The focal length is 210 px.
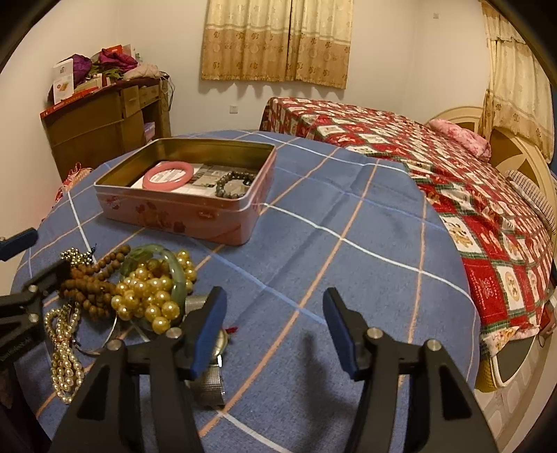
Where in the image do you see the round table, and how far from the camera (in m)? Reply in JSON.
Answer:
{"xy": [348, 244], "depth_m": 0.202}

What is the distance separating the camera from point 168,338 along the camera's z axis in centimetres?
6.9

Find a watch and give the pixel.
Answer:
[212,369]

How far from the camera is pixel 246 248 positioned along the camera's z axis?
192 millimetres

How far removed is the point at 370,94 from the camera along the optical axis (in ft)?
6.35

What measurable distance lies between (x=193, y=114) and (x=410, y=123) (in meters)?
2.01

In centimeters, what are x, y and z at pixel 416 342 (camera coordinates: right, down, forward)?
(10.9, 7.9, 12.0)

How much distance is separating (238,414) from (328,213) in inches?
8.38

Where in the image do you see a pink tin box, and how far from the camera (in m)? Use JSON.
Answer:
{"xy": [181, 212], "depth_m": 0.178}

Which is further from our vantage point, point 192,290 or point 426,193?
point 426,193

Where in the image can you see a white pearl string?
(64, 359)

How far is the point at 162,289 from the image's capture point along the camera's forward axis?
0.394 ft

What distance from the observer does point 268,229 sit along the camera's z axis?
21.4cm

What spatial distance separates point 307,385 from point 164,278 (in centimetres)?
11.5

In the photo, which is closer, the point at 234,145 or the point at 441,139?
the point at 234,145

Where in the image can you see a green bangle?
[175, 268]

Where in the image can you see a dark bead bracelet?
(235,182)

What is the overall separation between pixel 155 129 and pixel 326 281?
1966 millimetres

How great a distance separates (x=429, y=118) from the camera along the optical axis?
1688 mm

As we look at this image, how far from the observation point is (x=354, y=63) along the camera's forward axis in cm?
164.7

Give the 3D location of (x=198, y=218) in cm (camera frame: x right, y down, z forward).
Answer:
(-6.5, -1.7, 17.9)

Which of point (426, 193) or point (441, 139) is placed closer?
point (426, 193)

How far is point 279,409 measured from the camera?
0.09 meters
